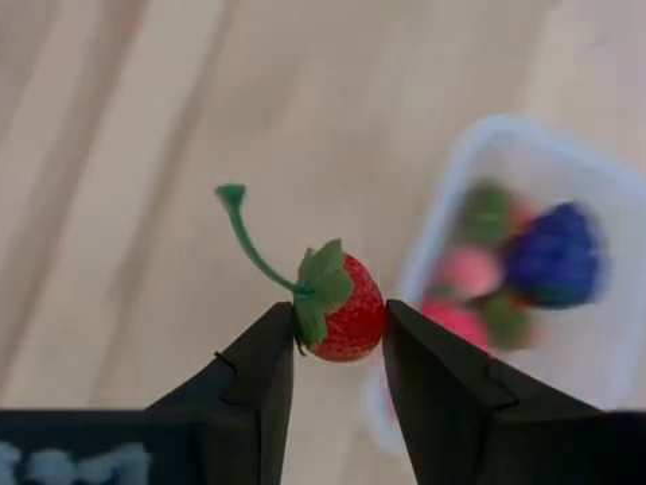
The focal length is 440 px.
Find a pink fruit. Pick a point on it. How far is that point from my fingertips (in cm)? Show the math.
Where the fingertips would meet: pixel (337, 320), depth ~ 10.9 cm
Pink fruit: pixel (444, 310), depth ~ 21.0 cm
Forward = object depth - fingertip depth = 21.0 - 10.9 = 10.1 cm
Right of the fingertips ~ 6.1 cm
Down from the fingertips ~ 1.2 cm
Distance = sqrt(forward**2 + right**2 + down**2) = sqrt(10.1**2 + 6.1**2 + 1.2**2) = 11.9 cm
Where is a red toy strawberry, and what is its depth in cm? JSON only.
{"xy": [339, 309], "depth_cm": 9.3}
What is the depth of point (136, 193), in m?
0.24
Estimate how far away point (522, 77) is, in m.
0.27
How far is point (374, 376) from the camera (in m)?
0.25
